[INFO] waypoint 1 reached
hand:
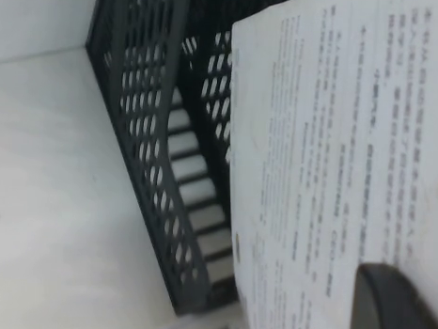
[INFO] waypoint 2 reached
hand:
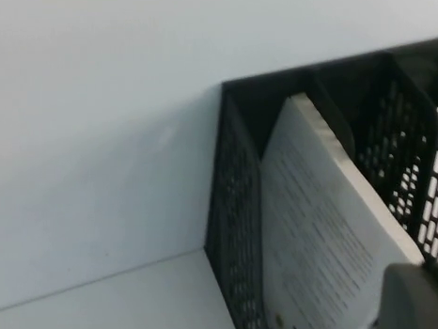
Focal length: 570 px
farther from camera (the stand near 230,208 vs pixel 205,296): pixel 205,296
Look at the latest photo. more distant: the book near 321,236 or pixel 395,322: the book near 321,236
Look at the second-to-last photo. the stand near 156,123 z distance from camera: 429 millimeters
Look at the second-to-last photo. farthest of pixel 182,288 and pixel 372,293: pixel 182,288
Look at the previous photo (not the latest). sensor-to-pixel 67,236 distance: 490 millimeters
